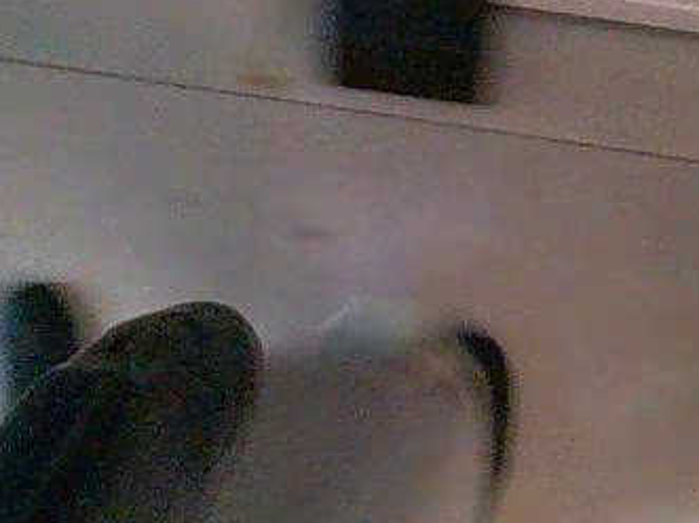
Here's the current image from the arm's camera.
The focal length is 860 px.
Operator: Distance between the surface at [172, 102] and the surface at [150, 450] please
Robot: 52.7 cm
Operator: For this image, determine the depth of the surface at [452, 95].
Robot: 54.9 cm
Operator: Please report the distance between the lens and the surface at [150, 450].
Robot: 7.9 cm
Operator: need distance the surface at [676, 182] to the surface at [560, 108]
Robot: 9.0 cm
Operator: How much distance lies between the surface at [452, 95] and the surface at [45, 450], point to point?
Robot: 50.0 cm
